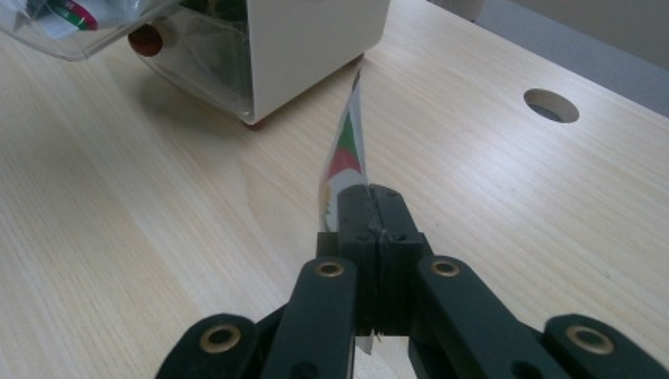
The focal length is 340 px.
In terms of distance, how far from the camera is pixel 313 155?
229mm

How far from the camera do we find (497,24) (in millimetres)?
1809

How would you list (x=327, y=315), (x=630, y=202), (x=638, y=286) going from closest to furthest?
(x=327, y=315) → (x=638, y=286) → (x=630, y=202)

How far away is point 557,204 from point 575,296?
0.07 m

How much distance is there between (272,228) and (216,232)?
0.03 m

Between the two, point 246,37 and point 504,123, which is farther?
point 504,123

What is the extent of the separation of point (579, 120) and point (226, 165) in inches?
11.67

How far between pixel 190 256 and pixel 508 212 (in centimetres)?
19.2

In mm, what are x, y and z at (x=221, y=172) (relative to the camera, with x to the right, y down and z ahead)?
(-69, -10, 210)

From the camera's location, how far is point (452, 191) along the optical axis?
22.4cm

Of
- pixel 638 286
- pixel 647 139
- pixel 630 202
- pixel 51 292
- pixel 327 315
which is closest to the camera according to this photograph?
pixel 327 315

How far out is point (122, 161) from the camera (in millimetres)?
206

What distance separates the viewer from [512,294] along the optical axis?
183mm

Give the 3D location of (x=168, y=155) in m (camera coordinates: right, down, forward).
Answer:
(-0.104, -0.021, 0.214)

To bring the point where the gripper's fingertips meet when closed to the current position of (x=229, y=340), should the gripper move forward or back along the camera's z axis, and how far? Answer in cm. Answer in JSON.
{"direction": "back", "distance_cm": 5.6}

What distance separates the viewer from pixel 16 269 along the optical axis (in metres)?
0.16

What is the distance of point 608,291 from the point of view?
0.19m

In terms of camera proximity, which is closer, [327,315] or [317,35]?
[327,315]

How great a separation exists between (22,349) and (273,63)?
0.17 metres

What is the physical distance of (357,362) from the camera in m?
0.15

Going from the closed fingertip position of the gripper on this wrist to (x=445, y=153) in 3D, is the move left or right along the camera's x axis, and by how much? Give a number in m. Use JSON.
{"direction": "right", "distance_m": 0.072}

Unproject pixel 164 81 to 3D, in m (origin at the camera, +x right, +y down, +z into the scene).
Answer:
(-0.128, -0.082, 0.258)

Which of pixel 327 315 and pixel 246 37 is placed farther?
pixel 246 37

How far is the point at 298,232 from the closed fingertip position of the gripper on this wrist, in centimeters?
8.5

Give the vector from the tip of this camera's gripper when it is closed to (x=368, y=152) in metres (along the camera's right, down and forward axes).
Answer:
(0.015, -0.032, 0.125)

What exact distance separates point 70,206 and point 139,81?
0.12 metres

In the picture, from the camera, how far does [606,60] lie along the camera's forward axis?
5.190 ft
